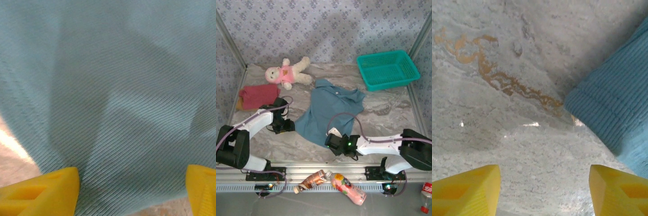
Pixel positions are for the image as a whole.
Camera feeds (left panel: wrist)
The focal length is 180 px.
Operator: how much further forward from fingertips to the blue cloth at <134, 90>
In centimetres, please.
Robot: Approx. 3.5 cm.
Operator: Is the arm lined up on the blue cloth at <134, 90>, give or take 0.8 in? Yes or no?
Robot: no
